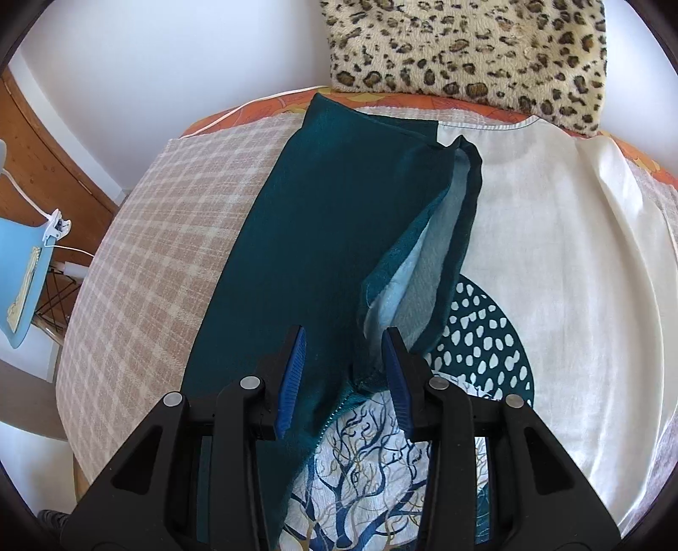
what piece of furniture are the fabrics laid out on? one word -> bed
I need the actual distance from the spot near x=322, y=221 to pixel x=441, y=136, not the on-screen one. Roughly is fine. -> 136 mm
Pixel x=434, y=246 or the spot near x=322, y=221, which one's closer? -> pixel x=434, y=246
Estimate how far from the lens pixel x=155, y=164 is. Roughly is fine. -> 357 mm
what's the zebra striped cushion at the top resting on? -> it's leopard print, resting on the bed
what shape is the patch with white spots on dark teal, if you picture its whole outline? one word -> round
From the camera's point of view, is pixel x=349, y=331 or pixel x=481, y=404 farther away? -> pixel x=349, y=331
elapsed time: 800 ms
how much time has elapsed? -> 800 ms have elapsed.
